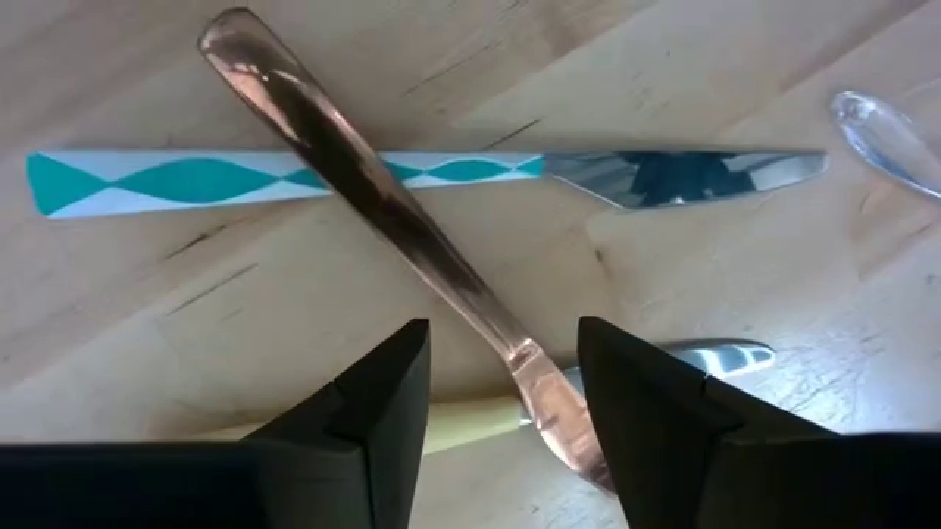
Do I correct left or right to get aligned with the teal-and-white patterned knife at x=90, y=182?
left
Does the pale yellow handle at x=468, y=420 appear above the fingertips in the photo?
no
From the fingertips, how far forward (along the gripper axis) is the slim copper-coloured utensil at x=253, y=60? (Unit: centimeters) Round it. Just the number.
1
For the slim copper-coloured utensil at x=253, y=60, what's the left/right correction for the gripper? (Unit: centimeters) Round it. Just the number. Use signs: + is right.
-6
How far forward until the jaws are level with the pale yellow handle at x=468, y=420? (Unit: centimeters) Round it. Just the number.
2
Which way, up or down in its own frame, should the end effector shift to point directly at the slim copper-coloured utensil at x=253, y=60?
up
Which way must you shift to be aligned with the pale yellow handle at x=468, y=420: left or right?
left
